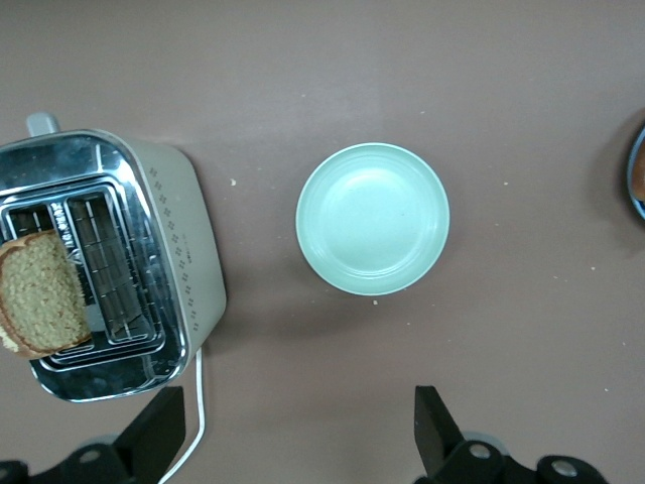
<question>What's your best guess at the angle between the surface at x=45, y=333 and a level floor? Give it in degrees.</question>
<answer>Approx. 79 degrees</answer>
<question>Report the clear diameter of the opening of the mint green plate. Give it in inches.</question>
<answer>Approx. 7 inches</answer>
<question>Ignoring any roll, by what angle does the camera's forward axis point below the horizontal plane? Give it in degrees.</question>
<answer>Approx. 81 degrees</answer>
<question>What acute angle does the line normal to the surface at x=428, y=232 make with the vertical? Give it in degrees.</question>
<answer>Approx. 20 degrees</answer>
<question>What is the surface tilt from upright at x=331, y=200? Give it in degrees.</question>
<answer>Approx. 83 degrees</answer>
